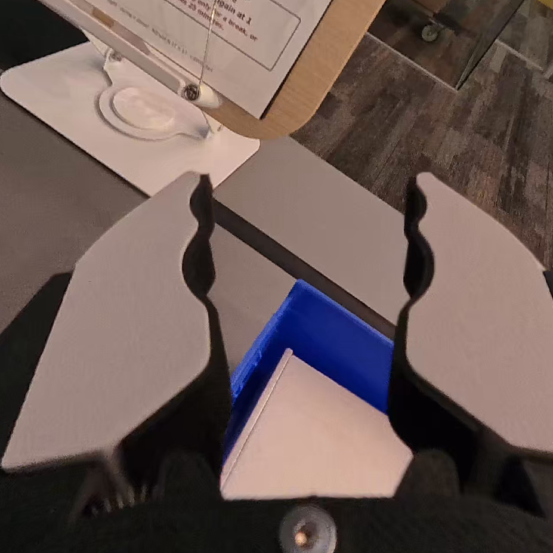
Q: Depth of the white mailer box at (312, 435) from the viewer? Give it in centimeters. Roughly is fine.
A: It's 32 centimeters away.
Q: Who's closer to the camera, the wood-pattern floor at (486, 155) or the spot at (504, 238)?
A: That would be the spot at (504, 238).
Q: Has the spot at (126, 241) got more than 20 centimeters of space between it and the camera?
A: no
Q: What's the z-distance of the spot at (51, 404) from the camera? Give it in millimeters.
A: 74 millimeters from the camera.
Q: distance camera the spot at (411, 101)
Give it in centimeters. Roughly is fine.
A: Close to 227 centimeters.
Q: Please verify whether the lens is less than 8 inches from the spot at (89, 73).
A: no
